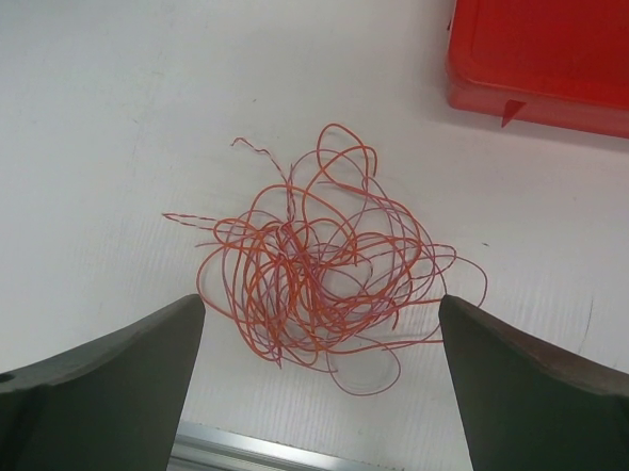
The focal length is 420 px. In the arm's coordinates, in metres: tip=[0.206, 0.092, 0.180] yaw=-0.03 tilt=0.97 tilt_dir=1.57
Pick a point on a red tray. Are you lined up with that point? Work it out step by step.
Red tray: pixel (546, 84)
Spot straight below the gripper: (333, 295)
Error right in the picture ≈ 0.138 m
Error up in the picture ≈ 0.133 m
Picture right, in the arm's axes = (cos(yaw), sin(yaw)) = (cos(-0.03), sin(-0.03)) = (1.000, -0.030)
Picture up, in the arm's axes = (-sin(yaw), cos(yaw)) = (0.030, 1.000)
Move = error right × picture right + error up × picture up = 0.138 × (1.000, -0.030) + 0.133 × (0.030, 1.000) = (0.142, 0.129) m
New position = tip + move = (0.206, 0.092) + (0.142, 0.129) = (0.348, 0.221) m
Distance to move = √(0.142² + 0.129²) = 0.192 m
Lined up (within 0.02 m)? 0.192 ≥ 0.02, so no
